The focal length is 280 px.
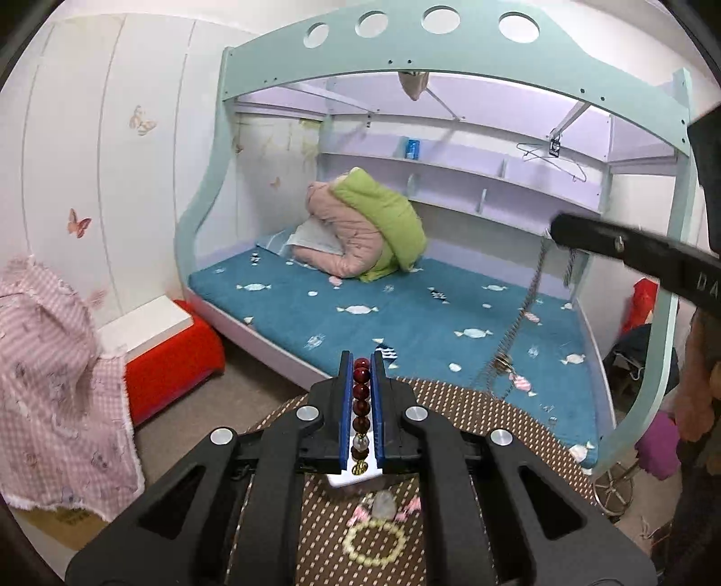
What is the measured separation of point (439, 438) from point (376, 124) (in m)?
1.943

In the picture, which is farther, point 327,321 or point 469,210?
point 469,210

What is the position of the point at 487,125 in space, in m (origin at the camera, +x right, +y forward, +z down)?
(0.739, 1.284, -0.965)

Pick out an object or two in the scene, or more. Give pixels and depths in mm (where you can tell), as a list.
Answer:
- pale stone pendant (383, 512): 250 mm
- red bead bracelet (361, 405)
- tabletop (477, 405): 418 mm
- cream bead bracelet (373, 545)

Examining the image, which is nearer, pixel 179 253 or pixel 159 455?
pixel 159 455

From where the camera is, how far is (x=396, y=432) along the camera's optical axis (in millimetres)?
72

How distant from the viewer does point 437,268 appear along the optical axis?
1671mm

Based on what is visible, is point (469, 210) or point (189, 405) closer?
point (189, 405)

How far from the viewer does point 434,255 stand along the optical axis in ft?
5.836

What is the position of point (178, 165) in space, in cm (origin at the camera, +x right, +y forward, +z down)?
(-87.1, 101.0, -59.7)

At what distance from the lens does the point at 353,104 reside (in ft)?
4.470

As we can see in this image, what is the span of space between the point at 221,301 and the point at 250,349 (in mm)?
262

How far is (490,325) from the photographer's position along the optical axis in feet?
3.758

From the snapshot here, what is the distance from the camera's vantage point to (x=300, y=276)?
1.402 metres

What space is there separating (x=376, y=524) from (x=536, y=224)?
1.623 metres

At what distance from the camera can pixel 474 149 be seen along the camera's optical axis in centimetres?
139.7

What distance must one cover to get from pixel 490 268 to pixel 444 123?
963mm

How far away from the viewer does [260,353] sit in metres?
1.040
